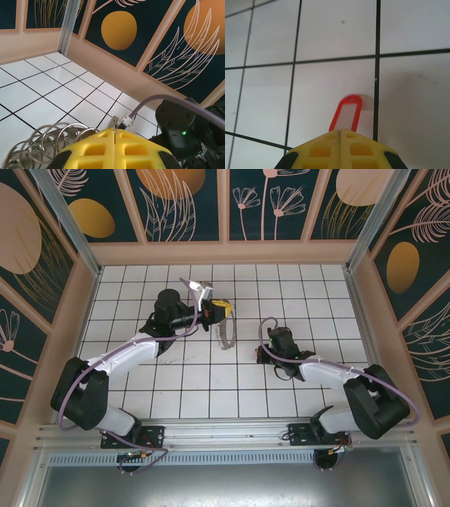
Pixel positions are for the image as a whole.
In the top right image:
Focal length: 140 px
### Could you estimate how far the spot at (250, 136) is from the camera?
Around 18.4 centimetres.

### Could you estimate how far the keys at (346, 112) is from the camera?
Around 13.4 centimetres.

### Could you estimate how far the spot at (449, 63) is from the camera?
Around 10.5 centimetres.

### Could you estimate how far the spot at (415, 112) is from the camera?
Around 11.0 centimetres.

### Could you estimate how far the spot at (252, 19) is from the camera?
Around 22.1 centimetres.

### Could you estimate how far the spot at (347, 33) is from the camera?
Around 14.6 centimetres.

